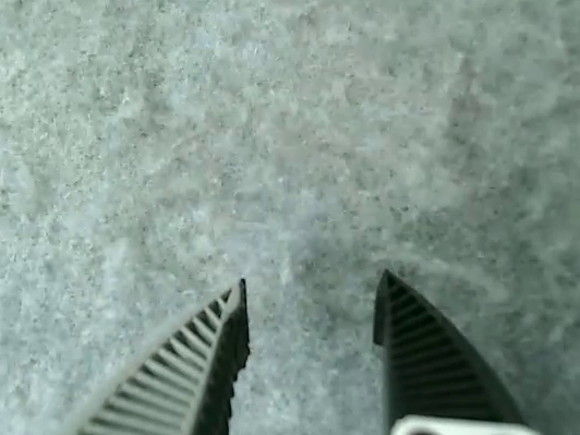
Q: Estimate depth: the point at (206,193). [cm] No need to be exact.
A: 16 centimetres.
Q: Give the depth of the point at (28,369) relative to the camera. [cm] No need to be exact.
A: 17 centimetres.
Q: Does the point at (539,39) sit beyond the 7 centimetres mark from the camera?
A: Yes.
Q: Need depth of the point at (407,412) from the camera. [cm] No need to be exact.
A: 8 centimetres.
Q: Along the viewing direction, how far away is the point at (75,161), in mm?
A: 180 millimetres.
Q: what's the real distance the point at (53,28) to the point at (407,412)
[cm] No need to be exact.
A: 19 centimetres.
